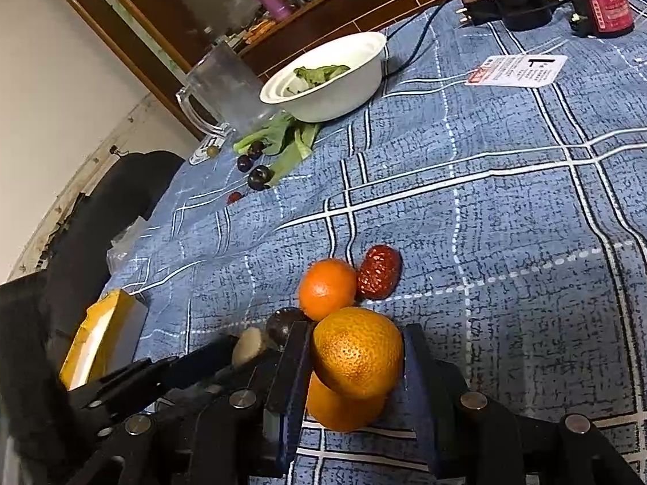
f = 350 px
Is the breadth of the orange near (356, 342) smaller than 1 centimetre? Answer: No
Length of the straight line joining the white card near (499, 69) and the orange near (356, 342) (cm)? Reply in plain English. Answer: distance from the white card near (499, 69) to the orange near (356, 342) is roughly 26.8 centimetres
